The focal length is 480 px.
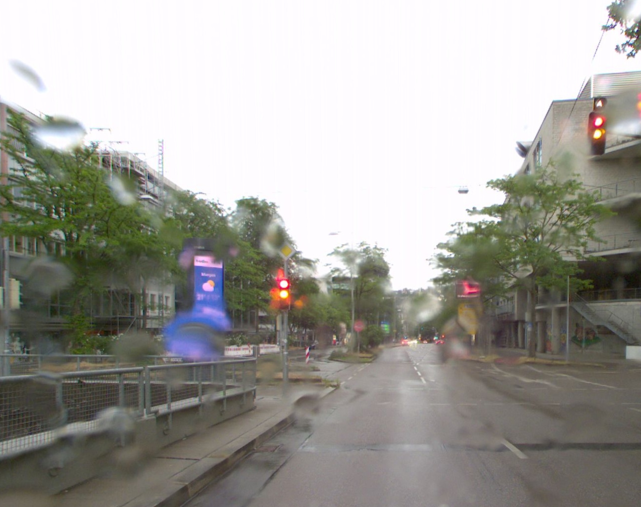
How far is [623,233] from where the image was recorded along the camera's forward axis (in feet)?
128

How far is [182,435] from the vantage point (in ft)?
23.2

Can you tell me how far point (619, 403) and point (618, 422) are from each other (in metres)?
3.41

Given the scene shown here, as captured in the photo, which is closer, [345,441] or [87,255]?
[345,441]

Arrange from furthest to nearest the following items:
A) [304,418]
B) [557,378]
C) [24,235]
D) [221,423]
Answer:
[24,235] > [557,378] > [304,418] > [221,423]

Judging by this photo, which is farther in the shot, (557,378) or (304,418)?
(557,378)

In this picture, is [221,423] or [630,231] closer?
[221,423]

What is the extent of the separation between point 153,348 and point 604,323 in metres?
35.7

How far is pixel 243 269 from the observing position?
173 ft

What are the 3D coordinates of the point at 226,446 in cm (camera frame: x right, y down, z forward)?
(-126, 260, 649)

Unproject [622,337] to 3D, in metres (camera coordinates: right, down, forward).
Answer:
(25.20, 6.63, 36.33)

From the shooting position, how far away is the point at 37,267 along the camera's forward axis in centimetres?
3570

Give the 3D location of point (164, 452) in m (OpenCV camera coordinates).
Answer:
(-2.00, 2.55, 6.28)

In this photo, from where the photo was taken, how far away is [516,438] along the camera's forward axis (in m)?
7.06

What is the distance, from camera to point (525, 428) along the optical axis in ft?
25.6

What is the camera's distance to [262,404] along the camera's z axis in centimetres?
1074

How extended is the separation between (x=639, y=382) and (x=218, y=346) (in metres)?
15.8

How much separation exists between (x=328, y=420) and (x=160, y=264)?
29371mm

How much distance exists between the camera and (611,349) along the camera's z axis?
122 ft

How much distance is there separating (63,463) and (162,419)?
1.97 metres

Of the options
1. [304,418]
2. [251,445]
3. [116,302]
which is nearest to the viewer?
[251,445]

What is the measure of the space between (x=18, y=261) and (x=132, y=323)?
13368mm

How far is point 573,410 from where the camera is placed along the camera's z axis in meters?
9.90
